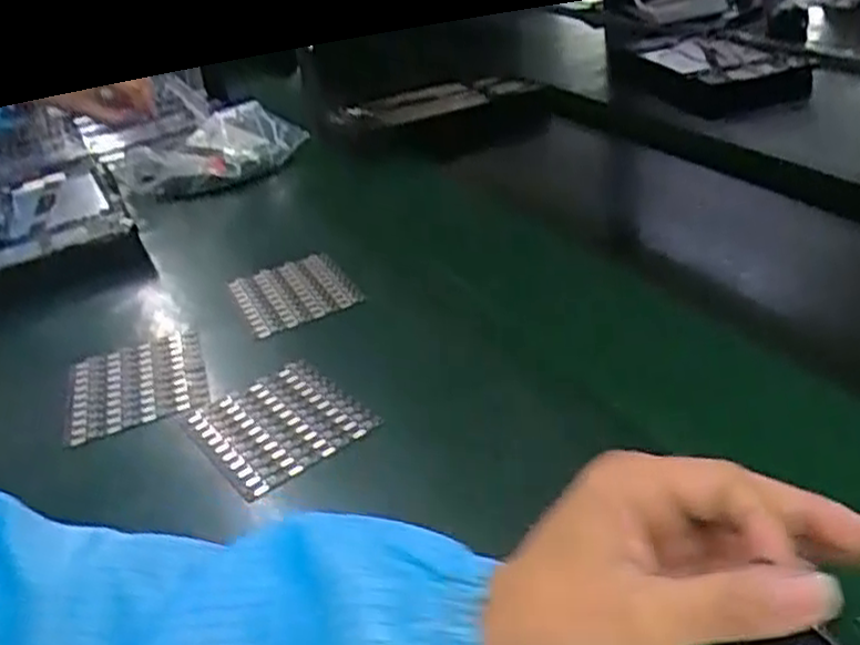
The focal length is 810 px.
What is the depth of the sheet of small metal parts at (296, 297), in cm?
64.2
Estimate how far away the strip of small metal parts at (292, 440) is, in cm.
48.6
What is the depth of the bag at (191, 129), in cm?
93.8
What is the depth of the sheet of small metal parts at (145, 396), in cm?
53.6
